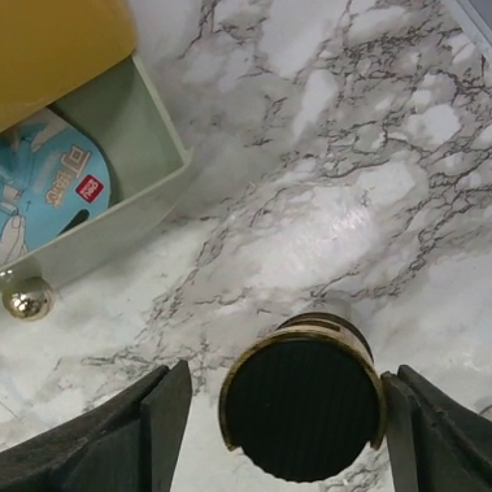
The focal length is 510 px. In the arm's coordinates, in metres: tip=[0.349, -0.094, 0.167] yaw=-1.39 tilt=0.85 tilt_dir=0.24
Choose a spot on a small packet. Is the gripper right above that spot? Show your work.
Small packet: at (35, 181)
Where the gripper would land: (286, 378)
Gap right in the image ≈ -0.143 m
Gap up in the image ≈ 0.087 m
Image right, in the arm's axes = (cos(yaw), sin(yaw)) = (cos(-1.39), sin(-1.39)) = (0.180, -0.984)
Image up, in the arm's axes = (-sin(yaw), cos(yaw)) = (0.984, 0.180)
Move = gap right × image right + gap up × image up = -0.143 × (0.180, -0.984) + 0.087 × (0.984, 0.180) = (0.060, 0.156) m
Goal = tip + move = (0.349, -0.094) + (0.060, 0.156) = (0.409, 0.062) m
Distance to move = √(0.060² + 0.156²) = 0.167 m
Lined up (within 0.02 m)? 0.167 ≥ 0.02, so no
